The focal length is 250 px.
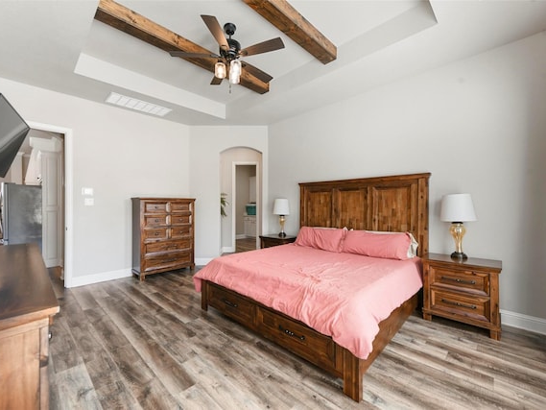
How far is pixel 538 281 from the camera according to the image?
101 inches

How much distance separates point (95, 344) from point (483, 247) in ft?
13.1

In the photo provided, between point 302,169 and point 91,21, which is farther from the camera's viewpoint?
point 302,169

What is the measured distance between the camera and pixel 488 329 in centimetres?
249

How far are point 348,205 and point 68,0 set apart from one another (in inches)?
146

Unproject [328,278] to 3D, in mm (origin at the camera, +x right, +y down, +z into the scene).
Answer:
(473, 635, 2207)

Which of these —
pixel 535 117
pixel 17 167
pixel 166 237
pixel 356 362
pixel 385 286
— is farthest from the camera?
pixel 17 167

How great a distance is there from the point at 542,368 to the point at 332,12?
3.49m

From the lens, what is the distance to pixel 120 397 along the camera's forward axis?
162 centimetres

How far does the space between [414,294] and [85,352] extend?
10.1ft

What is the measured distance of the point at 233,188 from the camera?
22.7 ft

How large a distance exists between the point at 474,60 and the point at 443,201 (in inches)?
63.4

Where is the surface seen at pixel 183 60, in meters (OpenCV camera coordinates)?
(-1.15, -1.85, 3.22)

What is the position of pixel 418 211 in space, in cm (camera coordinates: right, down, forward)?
(179, 8, 322)

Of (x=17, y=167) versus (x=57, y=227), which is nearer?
(x=57, y=227)

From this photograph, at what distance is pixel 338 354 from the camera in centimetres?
174

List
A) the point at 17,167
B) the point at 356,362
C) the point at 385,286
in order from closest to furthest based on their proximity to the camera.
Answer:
the point at 356,362
the point at 385,286
the point at 17,167

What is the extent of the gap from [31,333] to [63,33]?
2.78m

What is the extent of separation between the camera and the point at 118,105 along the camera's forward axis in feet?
13.1

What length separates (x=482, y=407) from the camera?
63.9 inches

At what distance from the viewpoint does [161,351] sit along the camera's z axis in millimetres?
2122

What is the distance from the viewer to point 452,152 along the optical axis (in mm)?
3039

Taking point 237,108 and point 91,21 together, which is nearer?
point 91,21
